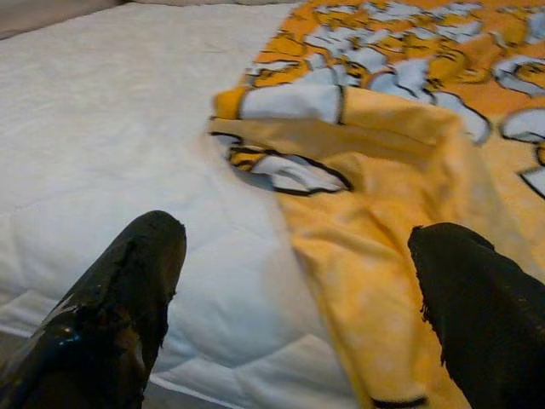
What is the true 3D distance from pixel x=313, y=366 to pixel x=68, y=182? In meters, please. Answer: 0.339
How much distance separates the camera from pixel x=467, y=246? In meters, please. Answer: 0.080
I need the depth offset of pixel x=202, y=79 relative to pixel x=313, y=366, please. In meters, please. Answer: 0.344
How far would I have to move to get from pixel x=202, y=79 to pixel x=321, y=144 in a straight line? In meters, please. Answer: 0.388
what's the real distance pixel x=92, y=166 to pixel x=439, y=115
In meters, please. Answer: 0.387
